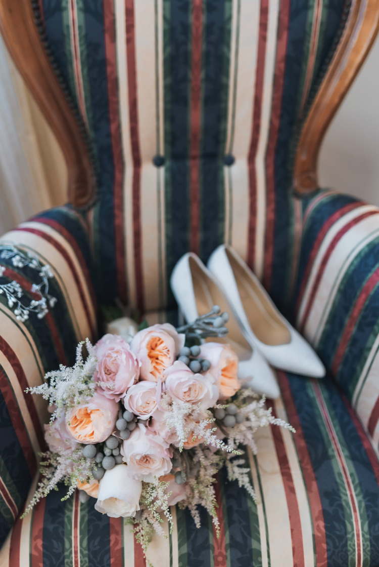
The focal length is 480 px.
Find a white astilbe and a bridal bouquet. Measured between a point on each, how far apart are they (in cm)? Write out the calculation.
White astilbe: at (69, 382), depth ≈ 47.3 cm
Bridal bouquet: at (151, 423), depth ≈ 48.9 cm
Gap across the image ≈ 9.1 cm
Depth gap = 48.9 - 47.3 = 1.6 cm
Distance = sqrt(gap across the image^2 + depth gap^2) = sqrt(9.1^2 + 1.6^2) = 9.2 cm
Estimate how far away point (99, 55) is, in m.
0.640
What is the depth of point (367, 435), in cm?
59.8
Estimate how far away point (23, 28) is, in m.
0.619
